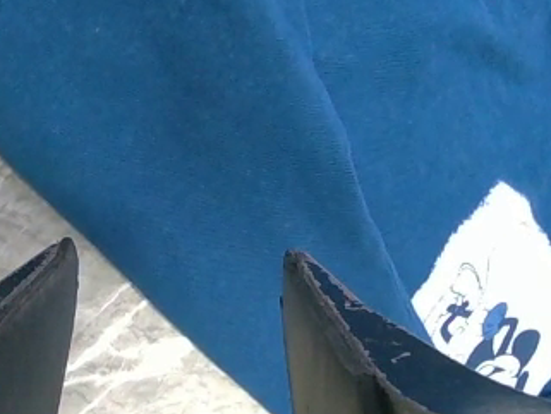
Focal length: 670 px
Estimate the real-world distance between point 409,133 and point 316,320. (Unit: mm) 218 millimeters
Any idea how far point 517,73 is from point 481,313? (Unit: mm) 138 millimeters
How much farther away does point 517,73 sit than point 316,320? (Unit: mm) 241 millimeters
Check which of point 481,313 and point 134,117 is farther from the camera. point 481,313
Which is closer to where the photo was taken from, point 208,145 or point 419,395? point 419,395
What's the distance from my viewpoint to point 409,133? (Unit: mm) 314 millimeters
